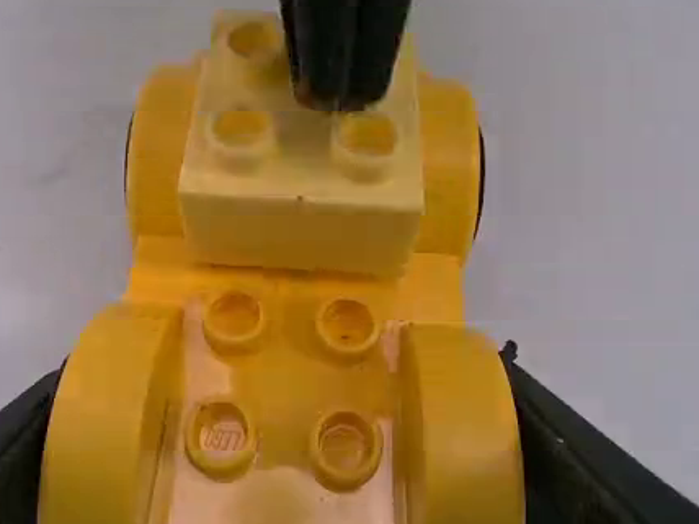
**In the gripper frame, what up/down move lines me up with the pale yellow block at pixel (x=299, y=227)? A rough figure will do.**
up 3 centimetres

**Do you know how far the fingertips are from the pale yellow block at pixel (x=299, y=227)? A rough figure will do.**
3 centimetres

